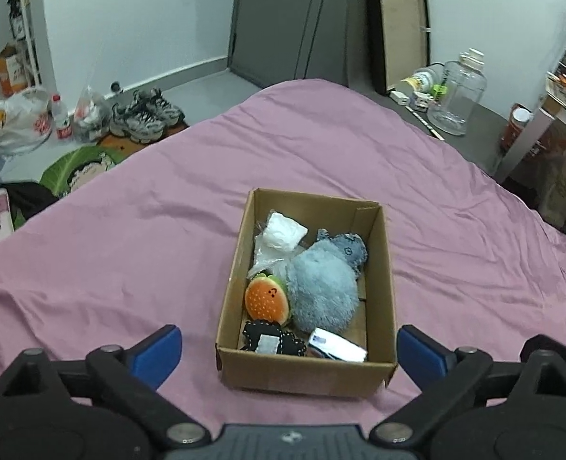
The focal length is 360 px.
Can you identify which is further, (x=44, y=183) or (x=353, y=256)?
(x=44, y=183)

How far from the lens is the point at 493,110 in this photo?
3.171 ft

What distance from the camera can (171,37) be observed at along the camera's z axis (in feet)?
4.408

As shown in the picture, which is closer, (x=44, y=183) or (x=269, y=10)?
(x=44, y=183)

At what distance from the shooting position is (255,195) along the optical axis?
0.397 m

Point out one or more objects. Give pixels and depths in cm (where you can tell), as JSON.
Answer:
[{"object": "black stitched toy", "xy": [272, 341], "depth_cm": 33.3}, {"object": "white packet", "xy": [336, 346], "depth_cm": 28.7}, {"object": "glass jar", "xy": [458, 98]}, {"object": "bottle", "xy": [62, 117], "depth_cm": 111.2}, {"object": "cardboard box", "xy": [377, 288], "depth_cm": 35.7}, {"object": "pink bed sheet", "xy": [150, 231], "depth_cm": 44.7}]

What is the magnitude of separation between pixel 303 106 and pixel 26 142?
1120 millimetres

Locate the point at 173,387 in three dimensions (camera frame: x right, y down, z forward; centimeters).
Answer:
(-11.2, 15.8, 32.3)

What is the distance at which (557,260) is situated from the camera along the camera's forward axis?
51.2 cm

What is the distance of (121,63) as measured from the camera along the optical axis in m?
1.239

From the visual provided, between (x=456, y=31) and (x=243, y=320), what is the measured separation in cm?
109.2

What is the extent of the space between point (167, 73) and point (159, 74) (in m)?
0.037

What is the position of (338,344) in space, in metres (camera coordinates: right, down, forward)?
(0.047, 0.097, 0.288)

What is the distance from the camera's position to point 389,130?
2.177 feet

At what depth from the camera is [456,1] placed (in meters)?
0.850

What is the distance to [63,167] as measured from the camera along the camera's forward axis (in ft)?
3.576

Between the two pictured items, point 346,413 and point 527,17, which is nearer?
point 346,413

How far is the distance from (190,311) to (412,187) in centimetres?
40.8
